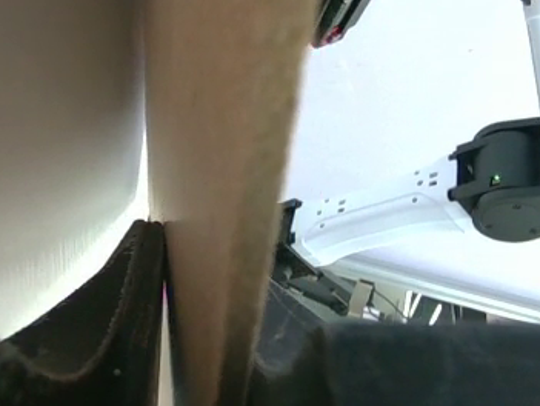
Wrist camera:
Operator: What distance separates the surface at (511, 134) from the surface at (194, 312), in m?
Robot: Roughly 0.527 meters
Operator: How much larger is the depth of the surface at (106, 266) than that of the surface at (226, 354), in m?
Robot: Roughly 0.037 meters
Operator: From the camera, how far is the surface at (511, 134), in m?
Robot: Roughly 0.558 meters
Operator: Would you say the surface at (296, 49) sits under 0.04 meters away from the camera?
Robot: No
